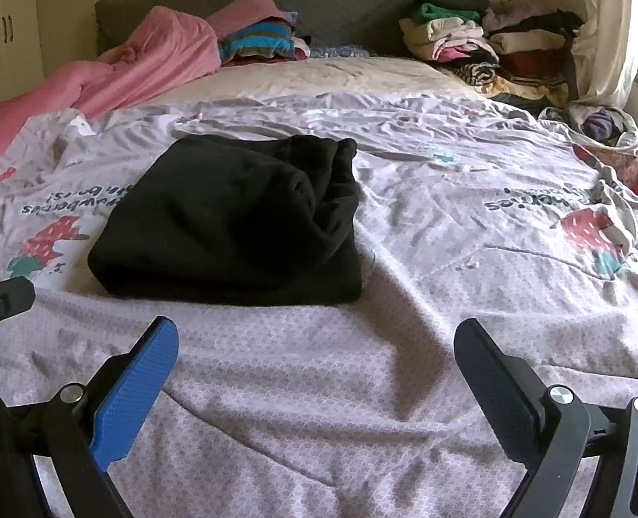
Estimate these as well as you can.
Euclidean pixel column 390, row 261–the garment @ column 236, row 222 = 4.4 in
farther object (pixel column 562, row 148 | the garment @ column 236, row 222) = Pixel column 562, row 148
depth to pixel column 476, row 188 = 13.7 in
